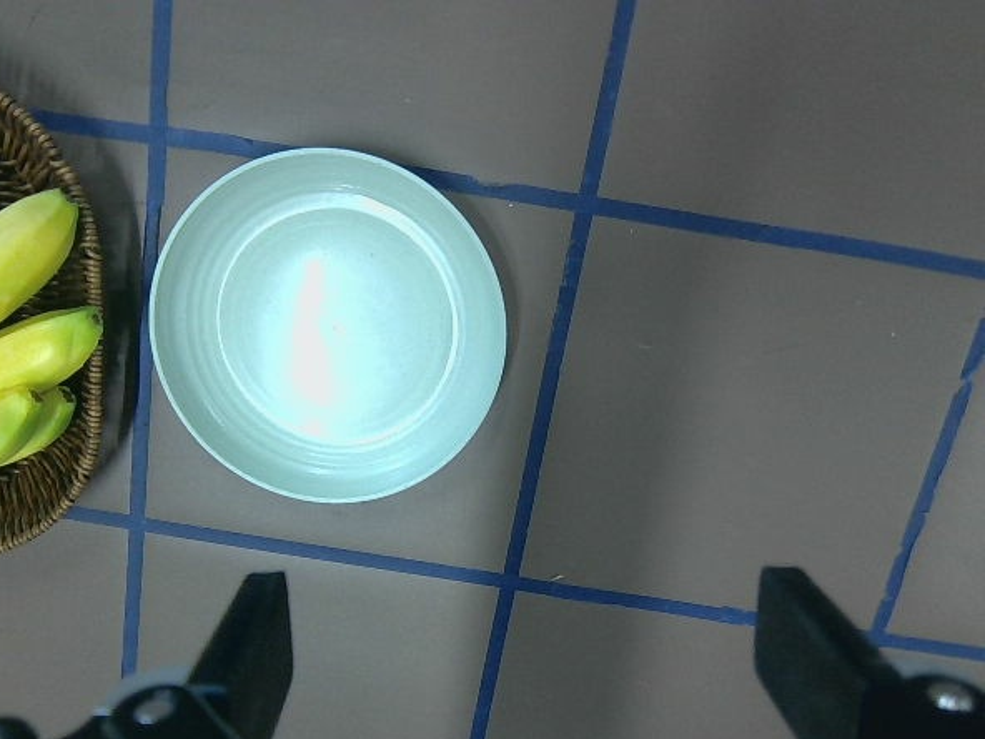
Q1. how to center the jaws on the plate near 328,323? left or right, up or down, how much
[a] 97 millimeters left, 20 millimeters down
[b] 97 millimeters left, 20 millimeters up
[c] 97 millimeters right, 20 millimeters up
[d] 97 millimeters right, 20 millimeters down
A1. b

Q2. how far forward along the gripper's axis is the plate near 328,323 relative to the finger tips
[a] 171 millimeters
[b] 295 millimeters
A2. b

